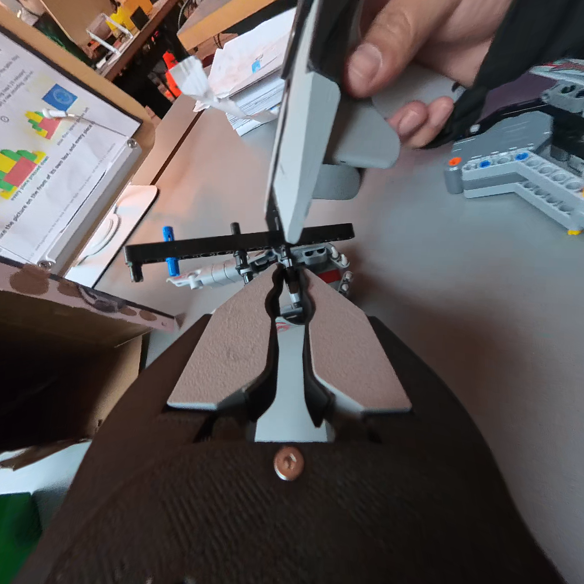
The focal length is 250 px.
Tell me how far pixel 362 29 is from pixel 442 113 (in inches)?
2.41

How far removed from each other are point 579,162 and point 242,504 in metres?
0.215

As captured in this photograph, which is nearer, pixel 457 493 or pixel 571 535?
pixel 457 493

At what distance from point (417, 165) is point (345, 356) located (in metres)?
0.196

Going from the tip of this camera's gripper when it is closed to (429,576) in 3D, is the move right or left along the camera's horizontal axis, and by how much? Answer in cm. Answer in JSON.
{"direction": "right", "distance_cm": 2.1}

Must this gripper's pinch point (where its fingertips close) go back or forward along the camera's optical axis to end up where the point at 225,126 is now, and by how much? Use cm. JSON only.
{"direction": "forward", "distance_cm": 25.4}

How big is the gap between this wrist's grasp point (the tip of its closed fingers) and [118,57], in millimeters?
1949

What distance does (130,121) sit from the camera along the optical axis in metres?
0.343

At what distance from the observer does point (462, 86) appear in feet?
0.465

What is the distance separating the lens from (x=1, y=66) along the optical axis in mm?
282

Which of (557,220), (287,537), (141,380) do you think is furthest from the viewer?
(557,220)

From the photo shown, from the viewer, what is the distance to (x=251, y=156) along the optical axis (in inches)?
12.86

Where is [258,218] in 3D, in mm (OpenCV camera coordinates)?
(-37, -80, 266)

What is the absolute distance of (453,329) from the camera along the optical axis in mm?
142

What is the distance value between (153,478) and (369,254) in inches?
6.94

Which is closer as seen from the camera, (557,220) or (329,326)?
(329,326)

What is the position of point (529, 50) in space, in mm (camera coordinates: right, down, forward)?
(119, -121, 123)

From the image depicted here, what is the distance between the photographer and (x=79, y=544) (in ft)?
0.131

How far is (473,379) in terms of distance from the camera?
0.424ft

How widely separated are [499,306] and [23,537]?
39.3cm

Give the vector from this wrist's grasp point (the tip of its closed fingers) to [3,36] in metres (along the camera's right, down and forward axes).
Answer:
(-0.337, -0.284, 0.135)

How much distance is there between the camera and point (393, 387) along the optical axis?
0.068 meters

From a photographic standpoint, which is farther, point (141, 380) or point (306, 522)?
point (141, 380)

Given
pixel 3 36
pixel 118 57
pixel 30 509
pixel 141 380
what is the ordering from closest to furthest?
pixel 141 380 < pixel 30 509 < pixel 3 36 < pixel 118 57

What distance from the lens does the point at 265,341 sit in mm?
83

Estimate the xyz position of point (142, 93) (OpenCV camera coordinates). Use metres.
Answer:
(-1.088, -1.447, 1.783)
